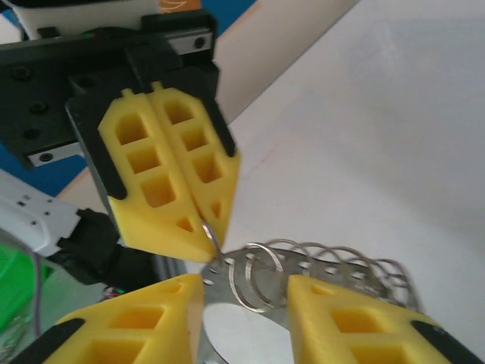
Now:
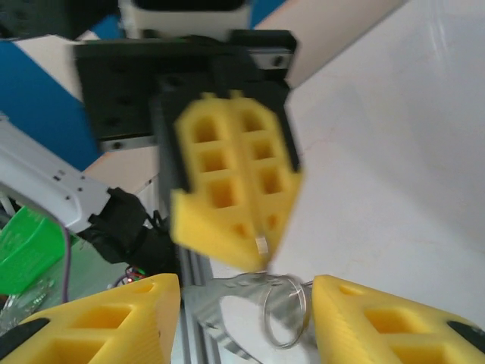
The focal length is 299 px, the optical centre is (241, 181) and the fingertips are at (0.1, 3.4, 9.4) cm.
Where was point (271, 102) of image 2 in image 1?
[195, 89]
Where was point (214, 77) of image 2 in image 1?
[133, 71]
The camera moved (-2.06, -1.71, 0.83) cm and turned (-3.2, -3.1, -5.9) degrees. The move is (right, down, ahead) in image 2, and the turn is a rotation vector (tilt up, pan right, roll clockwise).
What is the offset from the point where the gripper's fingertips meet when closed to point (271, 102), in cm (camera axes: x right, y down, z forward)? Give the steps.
Match in image 1: (195, 89)
Lens distortion: small
Without the rotation = (195, 89) rotated by (3.2, 3.1, 5.9) degrees = (221, 68)
Parallax in x = 221 - 271 = -50 px
Pixels from centre = 221 - 241 = -20 px
Depth = (focal length × move right - pixels from centre × move ahead) / parallax = (299 × (-2.06) - (-20) × 0.83) / (-50) = (-615.94 - (-16.6)) / (-50) = -599.34 / (-50) = 12.0 cm
Right of the camera = (x - centre x) × depth / focal length = (271 - 241) × 12.0 / 299 = 1.2 cm
Down from the camera = (y - centre y) × depth / focal length = (102 - 181) × 12.0 / 299 = -3.2 cm
From the fingertips = (right, down, depth) - fingertips = (1.2, -3.2, 12.0) - (0.1, 3.4, 9.4) = (1.1, -6.6, 2.6) cm
Would the fingertips close on that exact spot? no
